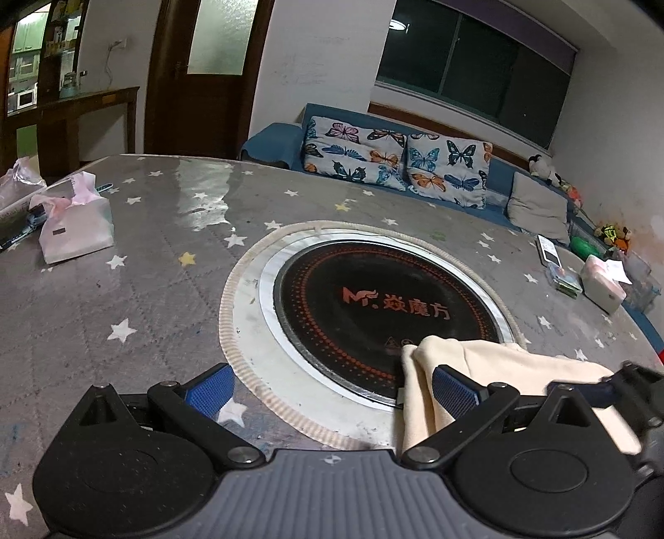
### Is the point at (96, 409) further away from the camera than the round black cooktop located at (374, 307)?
No.

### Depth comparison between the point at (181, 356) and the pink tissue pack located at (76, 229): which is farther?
The pink tissue pack located at (76, 229).

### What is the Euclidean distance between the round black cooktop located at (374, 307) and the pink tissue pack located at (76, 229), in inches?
12 inches.

